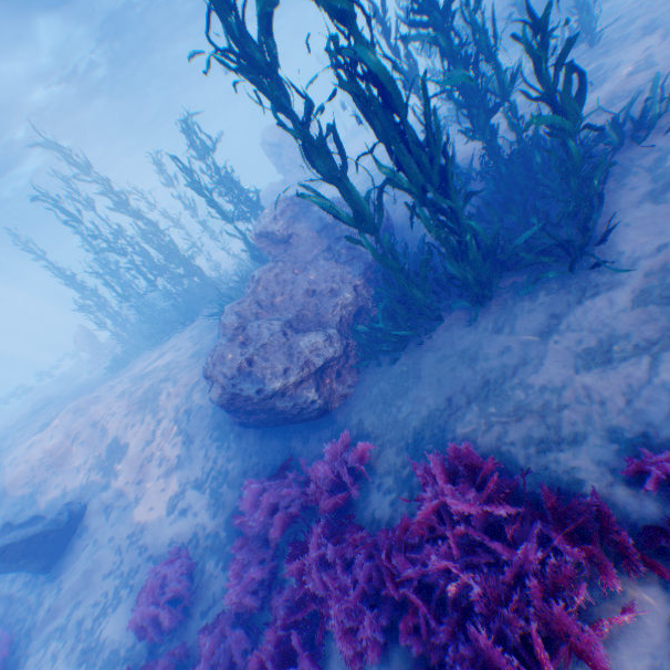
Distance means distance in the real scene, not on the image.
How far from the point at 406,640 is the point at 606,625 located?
1718 mm

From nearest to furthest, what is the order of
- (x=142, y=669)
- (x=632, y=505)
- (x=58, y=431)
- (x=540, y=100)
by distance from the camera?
(x=632, y=505)
(x=540, y=100)
(x=142, y=669)
(x=58, y=431)

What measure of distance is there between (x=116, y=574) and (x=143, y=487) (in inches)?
71.9

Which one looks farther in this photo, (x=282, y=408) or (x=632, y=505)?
(x=282, y=408)

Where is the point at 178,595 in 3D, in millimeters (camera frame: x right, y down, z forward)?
(-3025, 5039, 6906)

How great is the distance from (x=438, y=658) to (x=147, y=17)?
29.3m

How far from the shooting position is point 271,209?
10.2m

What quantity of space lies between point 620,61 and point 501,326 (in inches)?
252

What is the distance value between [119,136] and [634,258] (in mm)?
39602

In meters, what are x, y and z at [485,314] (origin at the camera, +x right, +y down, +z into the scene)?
(2.58, -0.35, 6.03)

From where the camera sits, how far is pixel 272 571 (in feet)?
19.3

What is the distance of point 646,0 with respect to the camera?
8.78 m

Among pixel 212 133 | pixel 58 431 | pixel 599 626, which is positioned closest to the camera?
pixel 599 626

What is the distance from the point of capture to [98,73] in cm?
2134

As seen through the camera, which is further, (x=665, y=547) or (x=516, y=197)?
(x=516, y=197)

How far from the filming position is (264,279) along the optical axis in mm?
8792

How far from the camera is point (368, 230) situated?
18.6ft

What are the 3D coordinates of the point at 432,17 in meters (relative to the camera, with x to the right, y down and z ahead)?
(1.43, -4.63, 5.12)

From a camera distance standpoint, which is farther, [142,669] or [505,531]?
[142,669]

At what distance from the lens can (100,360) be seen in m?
23.5

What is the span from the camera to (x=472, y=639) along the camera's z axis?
105 inches

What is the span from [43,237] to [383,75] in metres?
50.7

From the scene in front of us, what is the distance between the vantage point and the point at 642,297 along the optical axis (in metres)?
4.17
